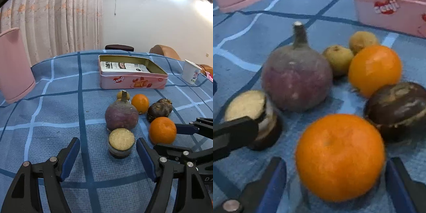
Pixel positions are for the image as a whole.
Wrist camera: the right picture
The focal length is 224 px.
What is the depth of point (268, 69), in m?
0.148
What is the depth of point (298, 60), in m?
0.142
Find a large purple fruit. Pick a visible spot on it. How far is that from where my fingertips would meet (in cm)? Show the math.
Where the fingertips would meet: at (335, 167), depth ≈ 12.9 cm
Large purple fruit: at (296, 79), depth ≈ 13.9 cm
Forward = object depth - fingertip depth = 13.9 - 12.9 = 1.0 cm
Right of the fingertips ≈ -2.4 cm
Down from the fingertips ≈ -5.3 cm
Total distance = sqrt(forward^2 + right^2 + down^2) = sqrt(1.0^2 + (-2.4)^2 + (-5.3)^2) = 5.9 cm
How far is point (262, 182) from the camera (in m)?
0.092
